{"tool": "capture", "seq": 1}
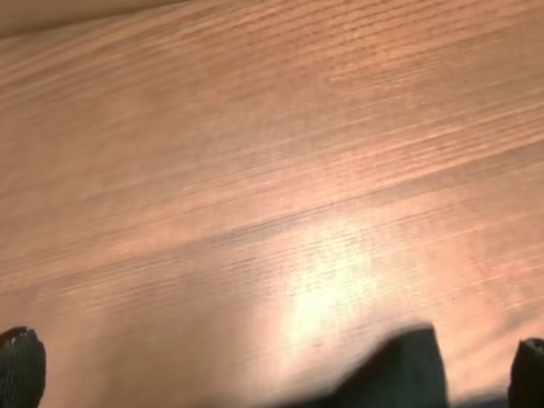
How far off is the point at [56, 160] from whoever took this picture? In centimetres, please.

30.5 cm.

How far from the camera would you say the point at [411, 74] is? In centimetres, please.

32.7 cm.

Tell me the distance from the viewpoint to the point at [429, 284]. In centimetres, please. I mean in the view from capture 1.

28.9 cm.

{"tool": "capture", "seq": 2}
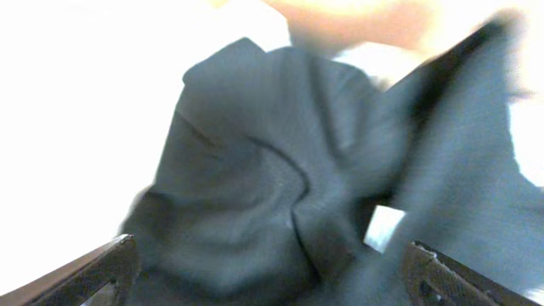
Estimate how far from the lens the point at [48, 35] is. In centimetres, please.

29.7 cm.

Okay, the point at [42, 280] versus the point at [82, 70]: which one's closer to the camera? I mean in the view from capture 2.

The point at [42, 280].

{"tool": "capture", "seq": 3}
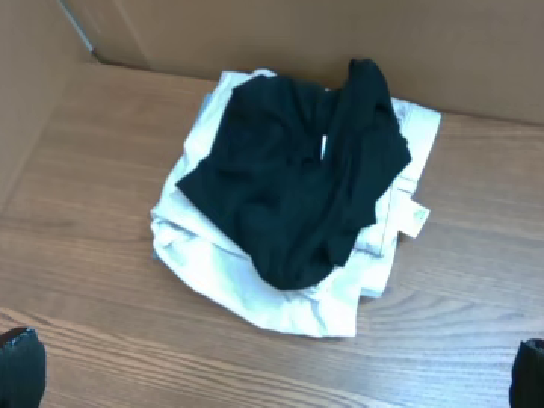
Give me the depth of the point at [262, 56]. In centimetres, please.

64.9 cm.

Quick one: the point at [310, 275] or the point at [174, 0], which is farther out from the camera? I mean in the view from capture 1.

The point at [174, 0].

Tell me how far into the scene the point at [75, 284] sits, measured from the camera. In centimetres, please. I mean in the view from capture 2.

6.5 cm.

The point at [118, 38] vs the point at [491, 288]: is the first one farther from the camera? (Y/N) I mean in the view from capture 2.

Y.

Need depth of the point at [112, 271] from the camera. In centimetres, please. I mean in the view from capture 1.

28.8 cm.

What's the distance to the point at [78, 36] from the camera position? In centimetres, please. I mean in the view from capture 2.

29.6 cm.

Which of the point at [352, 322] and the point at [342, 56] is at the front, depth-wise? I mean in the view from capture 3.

The point at [352, 322].

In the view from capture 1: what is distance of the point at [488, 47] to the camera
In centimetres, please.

33.4 cm.

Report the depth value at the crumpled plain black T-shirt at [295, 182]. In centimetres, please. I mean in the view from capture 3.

49.7 cm.

